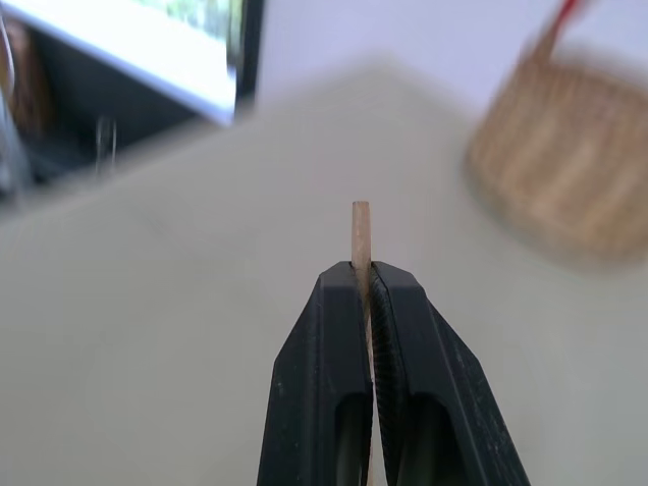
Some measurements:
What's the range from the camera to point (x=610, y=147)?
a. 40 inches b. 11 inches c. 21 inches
b
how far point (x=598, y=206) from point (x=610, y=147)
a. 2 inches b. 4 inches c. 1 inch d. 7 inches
a
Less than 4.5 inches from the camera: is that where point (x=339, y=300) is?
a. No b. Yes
b
